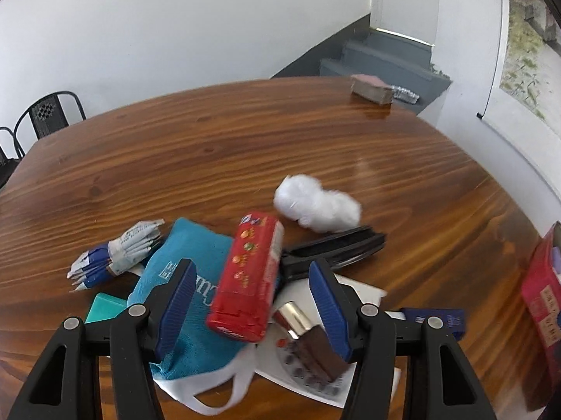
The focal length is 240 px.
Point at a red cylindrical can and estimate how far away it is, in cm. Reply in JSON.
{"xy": [242, 299], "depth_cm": 12.2}
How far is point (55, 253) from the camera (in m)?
0.205
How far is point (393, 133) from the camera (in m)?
0.367
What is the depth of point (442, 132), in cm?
106.1
